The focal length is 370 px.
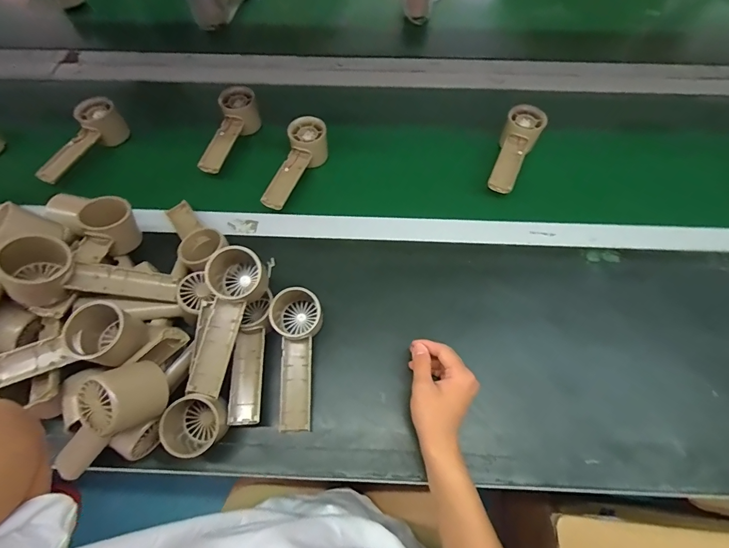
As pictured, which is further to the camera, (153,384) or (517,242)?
(517,242)

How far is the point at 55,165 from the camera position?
0.576 m

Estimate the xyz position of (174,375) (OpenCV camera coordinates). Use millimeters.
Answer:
(-214, 114, 418)

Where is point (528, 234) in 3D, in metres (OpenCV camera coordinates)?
(0.239, -0.057, 0.539)

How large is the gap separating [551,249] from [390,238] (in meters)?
0.228

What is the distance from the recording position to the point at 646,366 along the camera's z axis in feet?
1.480

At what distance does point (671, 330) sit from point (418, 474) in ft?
1.224

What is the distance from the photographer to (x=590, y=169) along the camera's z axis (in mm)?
903

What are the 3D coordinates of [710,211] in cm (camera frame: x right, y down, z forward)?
(72.2, -13.0, 77.5)

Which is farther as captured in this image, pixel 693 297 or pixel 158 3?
pixel 158 3

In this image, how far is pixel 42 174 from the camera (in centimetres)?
56.9

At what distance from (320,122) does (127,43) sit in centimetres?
66.9

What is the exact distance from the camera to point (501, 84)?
0.679 meters

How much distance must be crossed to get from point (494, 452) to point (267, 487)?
32.8 centimetres

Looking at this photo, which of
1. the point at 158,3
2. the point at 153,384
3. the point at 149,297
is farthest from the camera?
the point at 158,3

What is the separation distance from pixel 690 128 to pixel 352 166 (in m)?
0.734

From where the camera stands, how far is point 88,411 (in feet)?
1.097

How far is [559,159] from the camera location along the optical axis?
0.925 meters

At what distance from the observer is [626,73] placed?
709mm

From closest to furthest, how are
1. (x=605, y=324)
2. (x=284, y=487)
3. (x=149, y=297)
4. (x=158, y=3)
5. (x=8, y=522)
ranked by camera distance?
(x=8, y=522) → (x=149, y=297) → (x=605, y=324) → (x=284, y=487) → (x=158, y=3)

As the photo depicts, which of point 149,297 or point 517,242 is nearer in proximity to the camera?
point 149,297

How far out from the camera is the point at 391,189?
65.9cm

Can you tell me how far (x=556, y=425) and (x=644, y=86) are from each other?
0.663 metres
